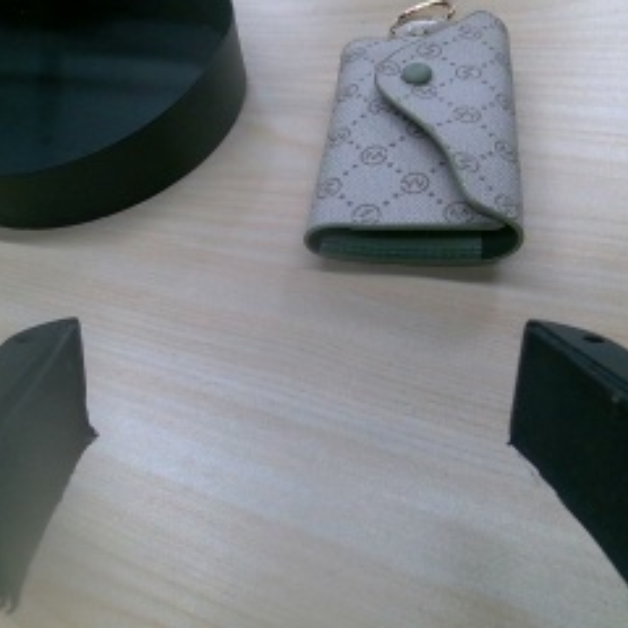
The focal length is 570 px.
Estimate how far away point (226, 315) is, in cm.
18.8
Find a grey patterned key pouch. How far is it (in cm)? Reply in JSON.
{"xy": [419, 179], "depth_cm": 17.7}
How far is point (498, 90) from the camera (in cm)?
19.0
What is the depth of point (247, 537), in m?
0.15
